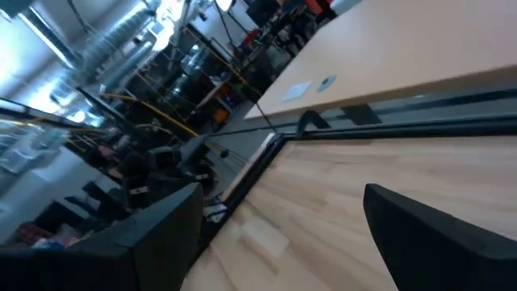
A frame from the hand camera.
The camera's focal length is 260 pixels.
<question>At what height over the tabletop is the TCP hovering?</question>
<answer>25.5 cm</answer>
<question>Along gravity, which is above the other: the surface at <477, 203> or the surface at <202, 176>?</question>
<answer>the surface at <202, 176></answer>
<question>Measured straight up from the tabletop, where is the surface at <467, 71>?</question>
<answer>3.2 cm</answer>
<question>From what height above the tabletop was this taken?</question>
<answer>31.0 cm</answer>
